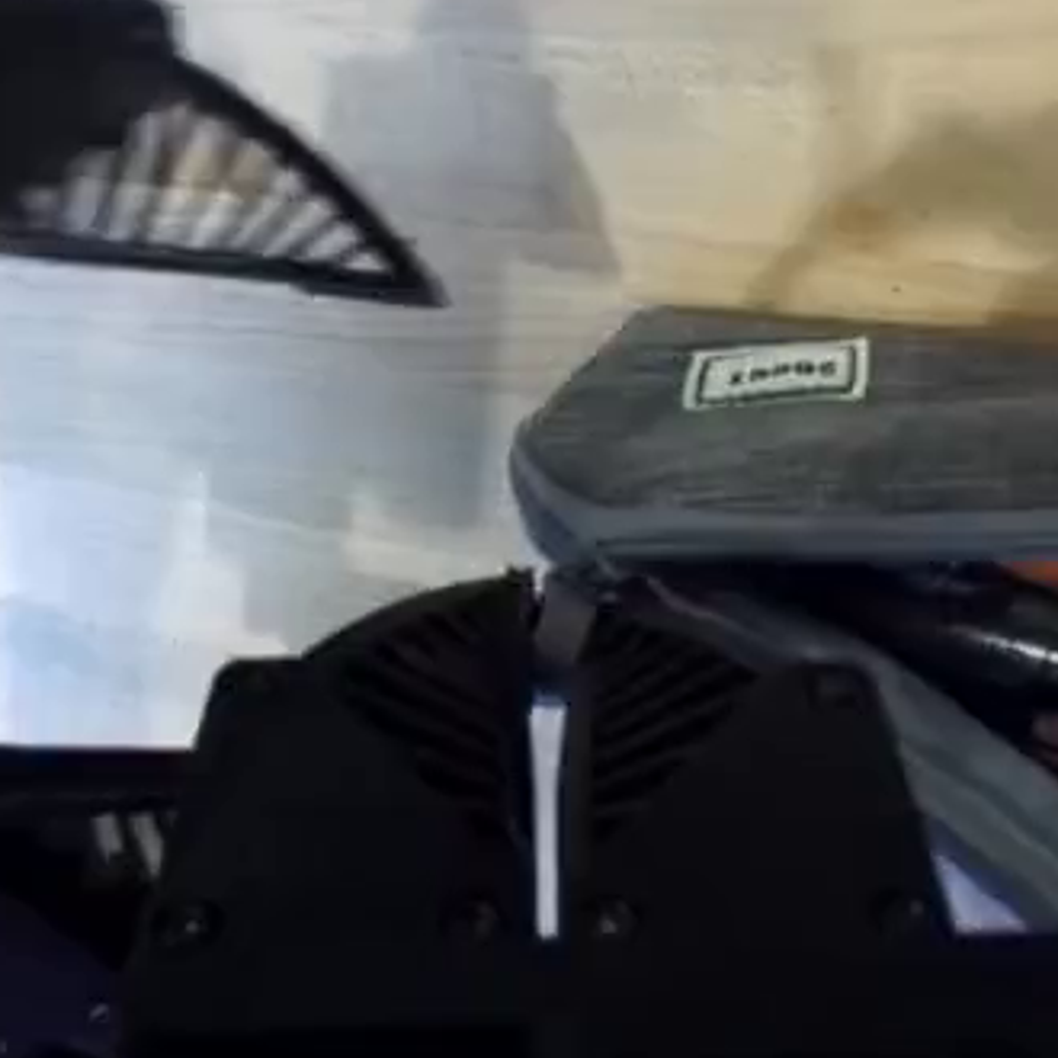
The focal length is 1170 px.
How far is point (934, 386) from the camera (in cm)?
22.8
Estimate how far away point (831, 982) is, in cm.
10.1
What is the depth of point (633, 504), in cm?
21.6
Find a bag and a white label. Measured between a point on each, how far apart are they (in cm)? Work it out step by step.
Bag: pixel (751, 440), depth ~ 22.1 cm
White label: pixel (793, 373), depth ~ 24.1 cm
Gap across the image ~ 1.9 cm
Depth gap = 24.1 - 22.1 = 2.0 cm
Total distance = sqrt(gap across the image**2 + depth gap**2) = sqrt(1.9**2 + 2.0**2) = 2.8 cm
